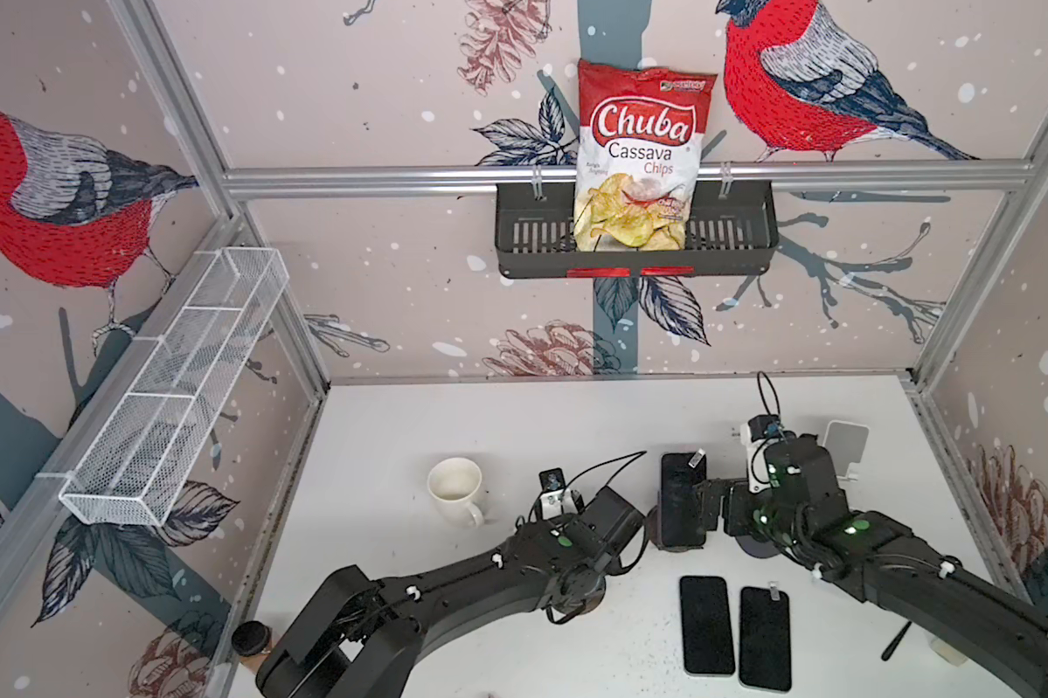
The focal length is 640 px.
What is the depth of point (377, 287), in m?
1.118
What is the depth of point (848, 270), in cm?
111.1
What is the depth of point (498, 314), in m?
1.173
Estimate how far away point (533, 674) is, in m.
0.872
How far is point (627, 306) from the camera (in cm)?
116.6
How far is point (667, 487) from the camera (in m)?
0.951
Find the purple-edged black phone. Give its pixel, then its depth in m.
(677, 467), 0.944 m
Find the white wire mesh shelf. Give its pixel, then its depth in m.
(223, 297), 0.916 m
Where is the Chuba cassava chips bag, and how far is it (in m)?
(635, 189), 0.875 m
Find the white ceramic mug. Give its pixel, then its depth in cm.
(453, 482), 100.4 cm
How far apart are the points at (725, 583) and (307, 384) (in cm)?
87.3
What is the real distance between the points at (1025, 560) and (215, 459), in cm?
126.2
